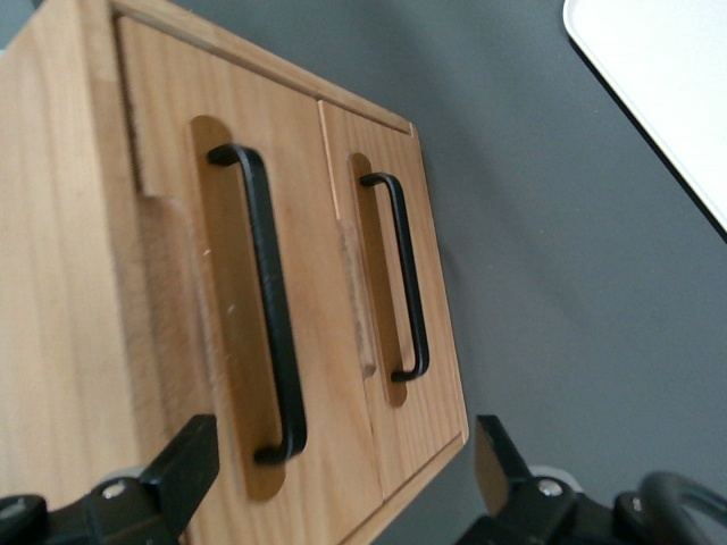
Would you say the point at [500, 525] or the point at [39, 344] is farther from the camera?
[A] the point at [39, 344]
[B] the point at [500, 525]
A
Could you check which is nearer to the camera, the point at [548, 240] or the point at [375, 24]?
[A] the point at [375, 24]
[B] the point at [548, 240]
B
Estimate how far from the lens the point at [567, 362] is.
[A] 9.3 cm
[B] 19.3 cm
[C] 39.9 cm
[D] 82.7 cm
C
